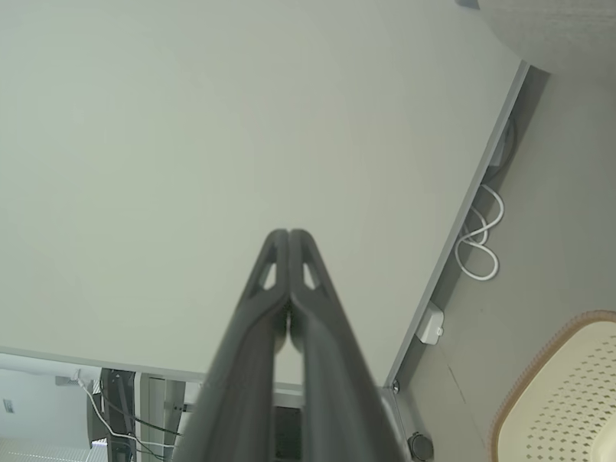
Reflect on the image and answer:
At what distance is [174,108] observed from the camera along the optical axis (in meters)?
0.662

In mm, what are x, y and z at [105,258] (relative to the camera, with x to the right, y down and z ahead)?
(-445, 61, 799)

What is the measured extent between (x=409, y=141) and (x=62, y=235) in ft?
2.432

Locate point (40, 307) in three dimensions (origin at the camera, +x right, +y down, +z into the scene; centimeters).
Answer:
(-63.3, 18.2, 85.0)

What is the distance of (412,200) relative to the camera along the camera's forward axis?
78.7cm

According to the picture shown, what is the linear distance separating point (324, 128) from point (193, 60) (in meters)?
0.259

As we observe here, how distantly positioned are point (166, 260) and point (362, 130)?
498 mm

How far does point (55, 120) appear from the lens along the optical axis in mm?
653

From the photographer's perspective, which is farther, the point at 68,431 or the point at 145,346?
the point at 68,431

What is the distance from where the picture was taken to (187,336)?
92.4cm

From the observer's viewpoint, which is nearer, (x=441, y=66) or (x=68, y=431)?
(x=441, y=66)

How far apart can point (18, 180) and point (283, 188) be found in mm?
523

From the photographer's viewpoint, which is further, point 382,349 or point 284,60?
point 382,349

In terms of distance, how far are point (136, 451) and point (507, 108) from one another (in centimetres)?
136.4

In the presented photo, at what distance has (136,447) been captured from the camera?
1.135m

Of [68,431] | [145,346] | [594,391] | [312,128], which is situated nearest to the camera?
[594,391]

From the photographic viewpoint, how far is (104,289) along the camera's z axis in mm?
838

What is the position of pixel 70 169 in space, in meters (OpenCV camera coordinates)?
(-0.462, -0.120, 0.699)

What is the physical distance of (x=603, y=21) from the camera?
217mm

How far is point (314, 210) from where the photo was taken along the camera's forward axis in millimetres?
782

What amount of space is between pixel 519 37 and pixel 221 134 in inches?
19.89

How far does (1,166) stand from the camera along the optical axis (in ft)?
2.248

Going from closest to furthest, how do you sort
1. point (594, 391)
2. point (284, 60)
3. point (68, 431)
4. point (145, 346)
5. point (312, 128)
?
1. point (594, 391)
2. point (284, 60)
3. point (312, 128)
4. point (145, 346)
5. point (68, 431)
